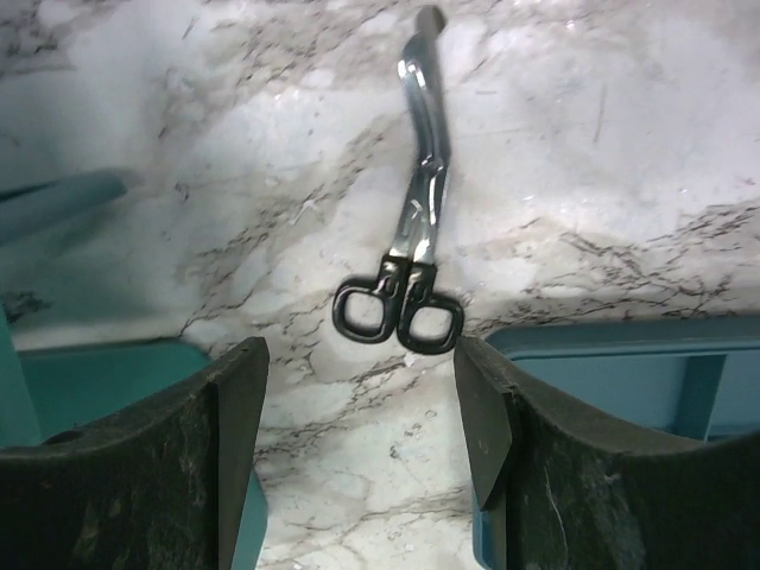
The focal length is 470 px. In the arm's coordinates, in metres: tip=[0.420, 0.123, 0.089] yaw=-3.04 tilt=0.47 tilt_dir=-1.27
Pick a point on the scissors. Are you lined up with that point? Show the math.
Scissors: pixel (401, 285)
Where the gripper would land: (380, 264)
Offset right in the image ≈ 0.010 m
Offset up in the image ≈ -0.010 m
Image right, in the arm's axes = (cos(yaw), sin(yaw)) = (cos(-3.04), sin(-3.04)) = (-0.995, -0.101)
Image up, in the arm's axes = (-sin(yaw), cos(yaw)) = (0.101, -0.995)
Move = offset right × image right + offset up × image up = 0.010 × (-0.995, -0.101) + (-0.010) × (0.101, -0.995) = (-0.011, 0.009) m
Target = tip + move = (0.420, 0.123) + (-0.011, 0.009) = (0.409, 0.132) m
Distance to move = √((-0.011)² + 0.009²) = 0.014 m
Lined up (within 0.02 m)? 0.014 < 0.02, so yes
